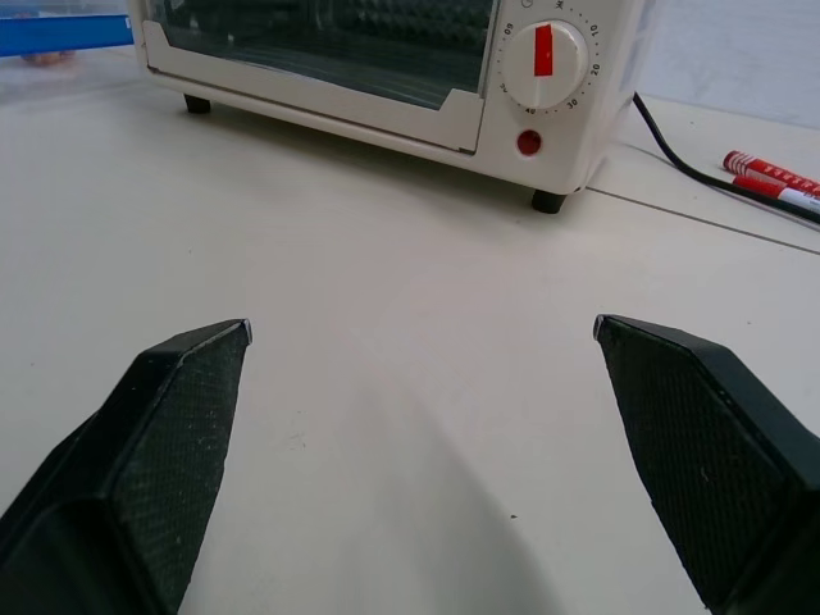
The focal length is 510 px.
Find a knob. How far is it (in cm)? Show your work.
Pixel: (545, 67)
Edges: (502, 64), (587, 64)
Apparent span = 587 − 502 = 85 px
Actual span ≈ 3.9 cm
Depth = focal length × actual span ÷ apparent span = 510 × 3.9 ÷ 85 = 23.4 cm
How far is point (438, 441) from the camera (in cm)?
14.4
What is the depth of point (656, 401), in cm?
8.1
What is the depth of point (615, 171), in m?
0.365
